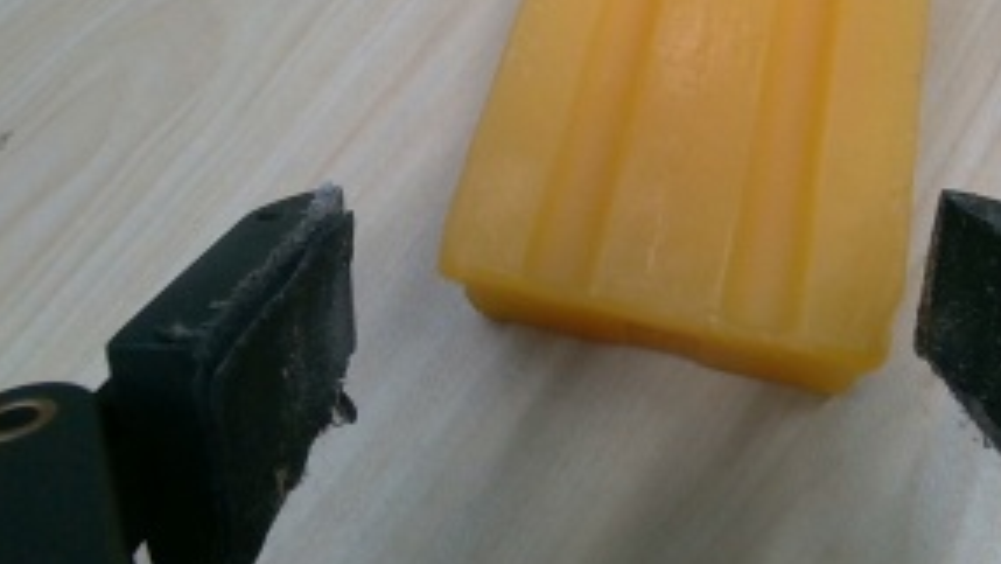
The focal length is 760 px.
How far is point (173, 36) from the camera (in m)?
0.185
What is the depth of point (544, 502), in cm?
13.3
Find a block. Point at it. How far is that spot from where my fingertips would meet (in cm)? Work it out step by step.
Where the fingertips would meet: at (635, 236), depth ≈ 11.4 cm
Block: at (680, 211), depth ≈ 12.1 cm
Ahead = object depth − fingertip depth = 12.1 − 11.4 = 0.7 cm
Right of the fingertips ≈ 0.8 cm
Down from the fingertips ≈ -0.3 cm
Distance = √(ahead² + right² + down²) = √(0.7² + 0.8² + (-0.3)²) = 1.1 cm
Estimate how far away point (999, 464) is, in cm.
12.7
